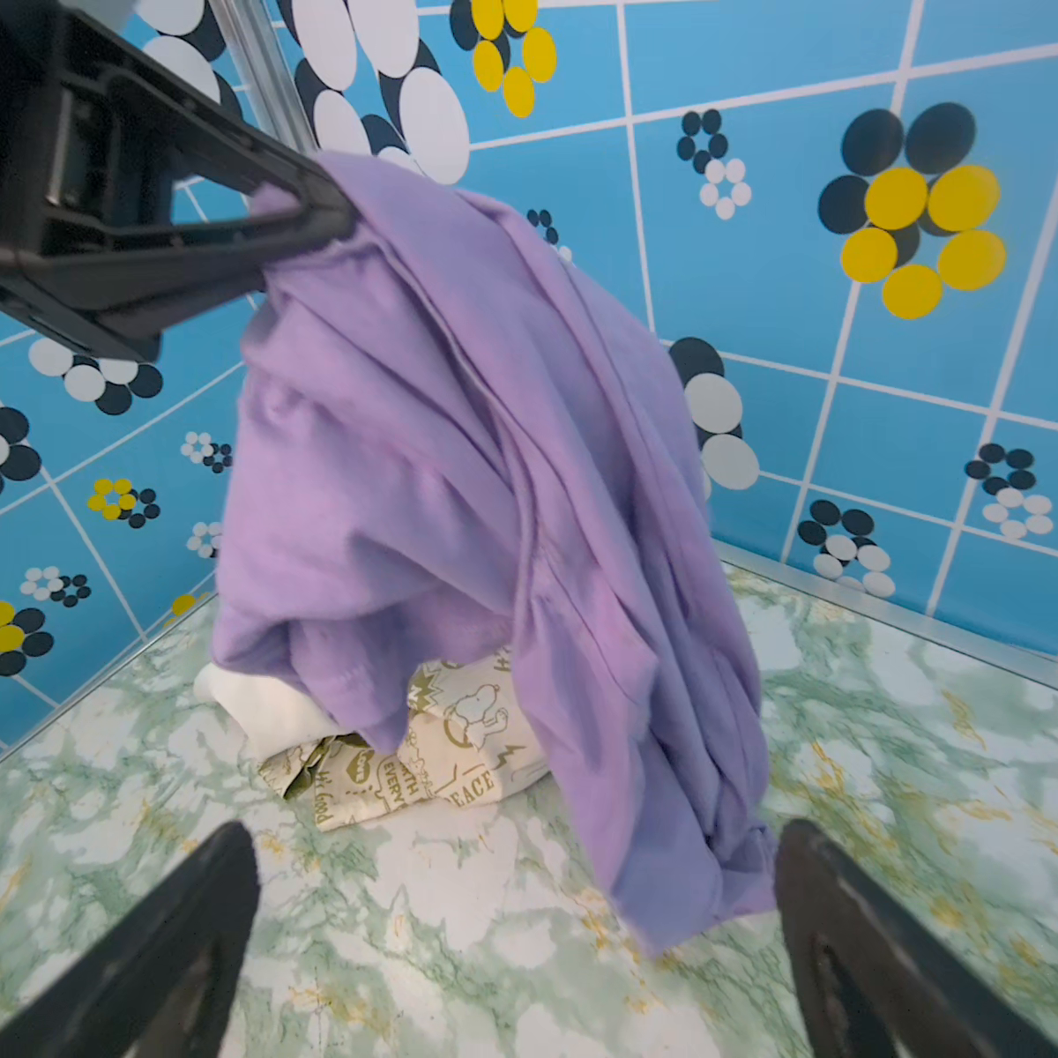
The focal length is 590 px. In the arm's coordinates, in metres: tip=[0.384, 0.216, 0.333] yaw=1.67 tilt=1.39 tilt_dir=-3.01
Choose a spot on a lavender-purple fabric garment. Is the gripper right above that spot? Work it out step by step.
Lavender-purple fabric garment: pixel (468, 504)
Spot straight below the gripper: below the picture
Offset right in the picture ≈ -0.011 m
Offset up in the picture ≈ 0.097 m
Picture right, in the arm's axes = (cos(yaw), sin(yaw)) = (cos(1.67), sin(1.67)) = (-0.099, 0.995)
Picture up, in the arm's axes = (-sin(yaw), cos(yaw)) = (-0.995, -0.099)
Move = offset right × picture right + offset up × picture up = -0.011 × (-0.099, 0.995) + 0.097 × (-0.995, -0.099) = (-0.095, -0.021) m
Goal = tip + move = (0.384, 0.216) + (-0.095, -0.021) = (0.289, 0.195) m
Length of the move = √((-0.095)² + (-0.021)²) = 0.097 m
Lined up (within 0.02 m)? 0.097 ≥ 0.02, so no
